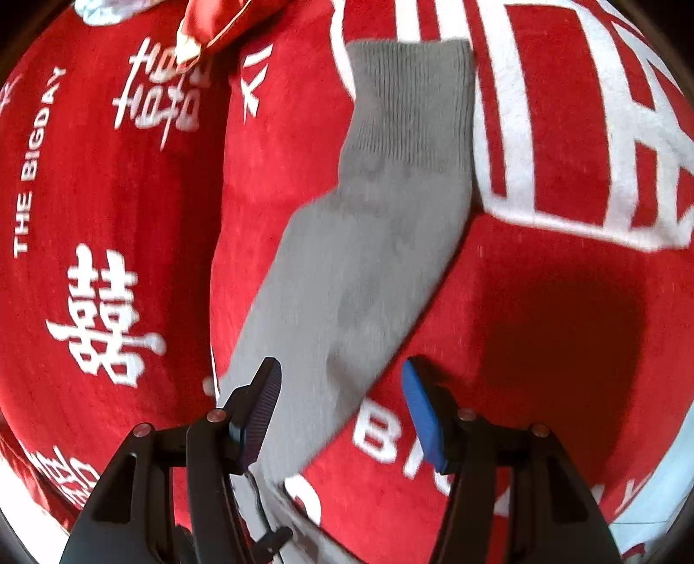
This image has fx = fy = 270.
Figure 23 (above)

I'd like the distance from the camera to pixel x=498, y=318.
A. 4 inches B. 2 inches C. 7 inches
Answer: A. 4 inches
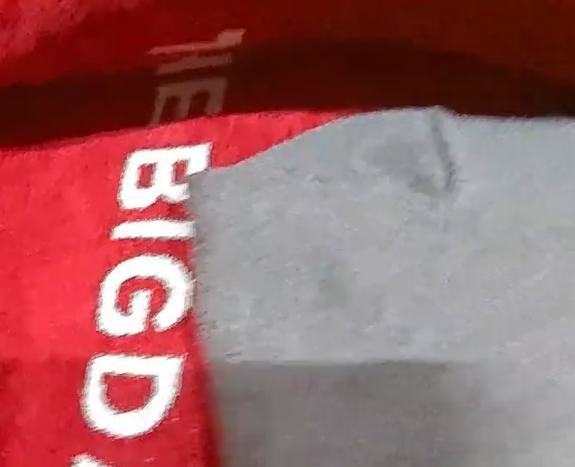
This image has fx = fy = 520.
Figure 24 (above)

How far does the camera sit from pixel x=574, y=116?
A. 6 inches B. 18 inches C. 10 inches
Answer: C. 10 inches
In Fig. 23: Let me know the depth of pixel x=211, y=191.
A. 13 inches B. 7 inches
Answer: A. 13 inches
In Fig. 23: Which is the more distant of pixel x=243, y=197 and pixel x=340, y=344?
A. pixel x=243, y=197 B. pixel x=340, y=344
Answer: A. pixel x=243, y=197
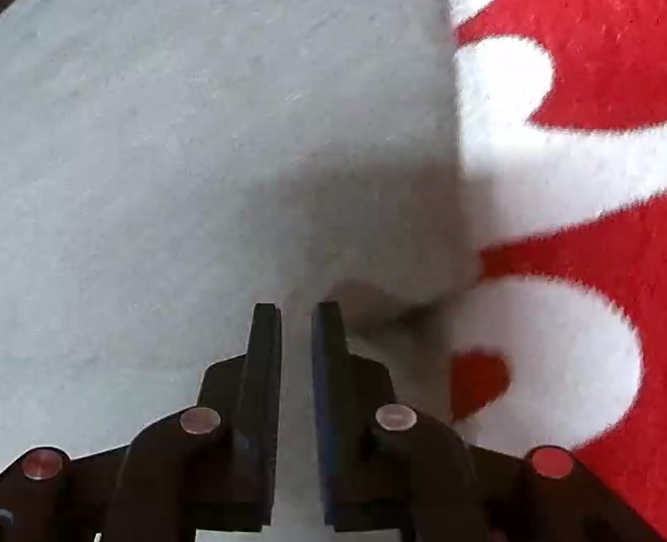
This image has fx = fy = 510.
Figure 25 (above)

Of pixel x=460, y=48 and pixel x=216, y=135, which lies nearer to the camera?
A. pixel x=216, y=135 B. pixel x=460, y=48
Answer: B. pixel x=460, y=48
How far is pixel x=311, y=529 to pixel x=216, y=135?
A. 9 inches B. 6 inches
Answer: B. 6 inches
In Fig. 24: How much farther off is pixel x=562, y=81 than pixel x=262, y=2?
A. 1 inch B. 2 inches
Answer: B. 2 inches
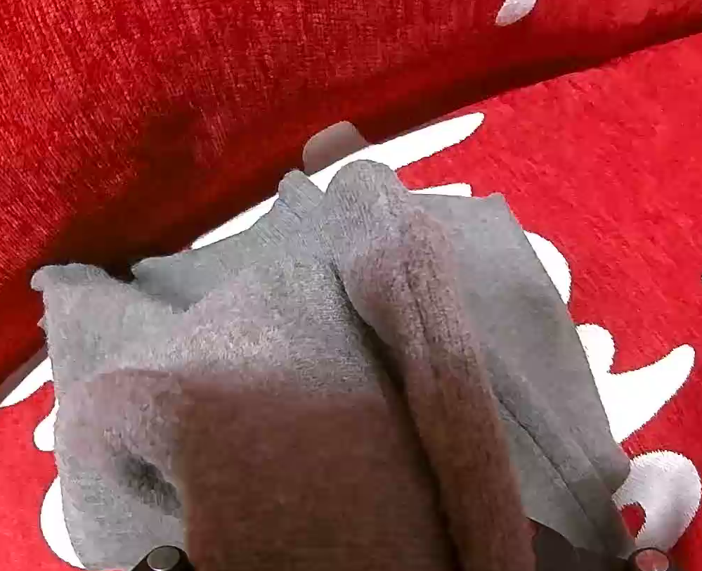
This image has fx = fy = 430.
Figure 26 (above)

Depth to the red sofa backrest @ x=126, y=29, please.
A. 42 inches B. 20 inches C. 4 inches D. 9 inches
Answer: C. 4 inches
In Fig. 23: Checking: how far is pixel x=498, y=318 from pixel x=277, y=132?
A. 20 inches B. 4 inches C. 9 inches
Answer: C. 9 inches
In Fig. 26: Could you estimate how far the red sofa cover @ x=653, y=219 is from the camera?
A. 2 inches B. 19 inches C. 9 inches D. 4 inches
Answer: C. 9 inches
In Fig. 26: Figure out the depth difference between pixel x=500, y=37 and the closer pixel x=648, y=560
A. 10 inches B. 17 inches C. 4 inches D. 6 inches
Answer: D. 6 inches
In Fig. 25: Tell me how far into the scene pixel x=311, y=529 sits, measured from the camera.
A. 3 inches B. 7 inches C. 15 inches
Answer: B. 7 inches
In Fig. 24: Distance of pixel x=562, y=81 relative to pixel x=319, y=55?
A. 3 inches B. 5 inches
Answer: B. 5 inches
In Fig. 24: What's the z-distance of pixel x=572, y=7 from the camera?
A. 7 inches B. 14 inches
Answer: A. 7 inches
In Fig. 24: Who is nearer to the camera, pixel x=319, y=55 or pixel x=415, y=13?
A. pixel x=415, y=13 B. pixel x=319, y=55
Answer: A. pixel x=415, y=13
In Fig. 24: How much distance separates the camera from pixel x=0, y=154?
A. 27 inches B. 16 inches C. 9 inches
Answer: C. 9 inches
